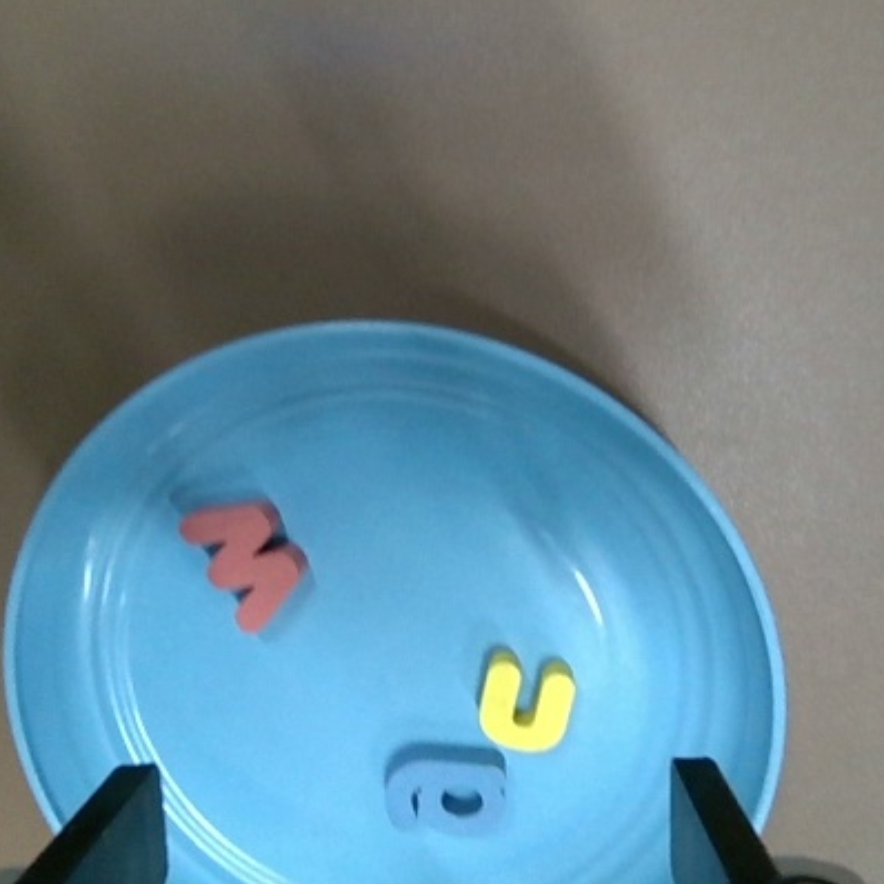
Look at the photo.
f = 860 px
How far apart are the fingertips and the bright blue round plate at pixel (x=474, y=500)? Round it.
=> approx. 7 cm
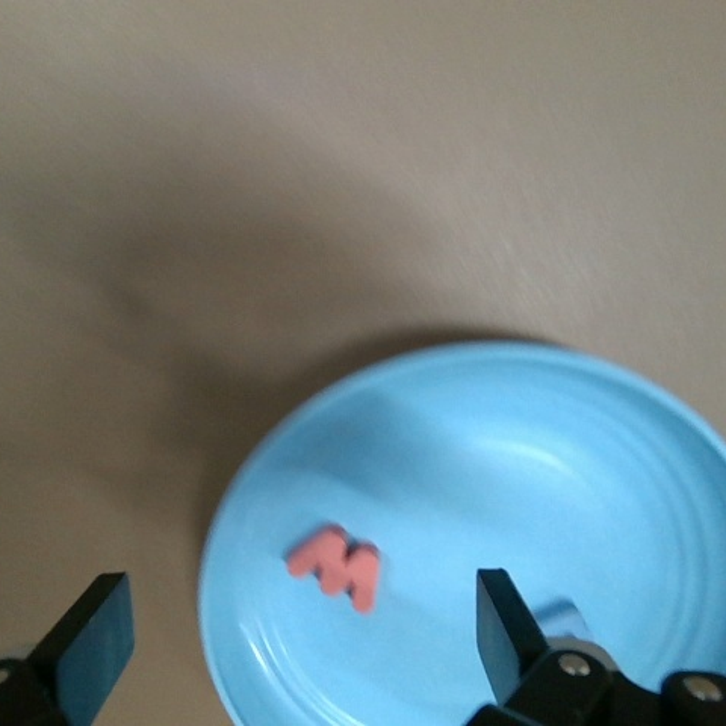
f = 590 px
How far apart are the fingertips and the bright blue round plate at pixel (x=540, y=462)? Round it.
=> approx. 9 cm
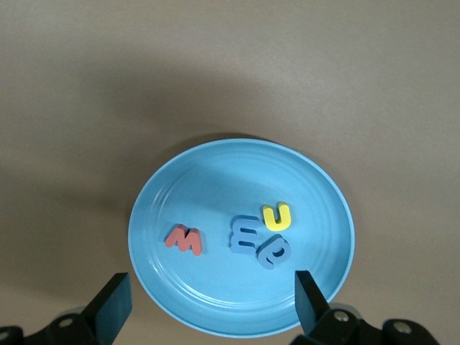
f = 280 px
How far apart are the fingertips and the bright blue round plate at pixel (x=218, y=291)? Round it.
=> approx. 12 cm
